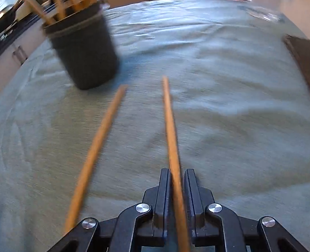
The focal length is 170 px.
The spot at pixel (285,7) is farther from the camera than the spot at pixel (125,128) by 222 mm.
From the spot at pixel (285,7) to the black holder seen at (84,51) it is 690 mm.
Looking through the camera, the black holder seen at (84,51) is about 171 mm away.
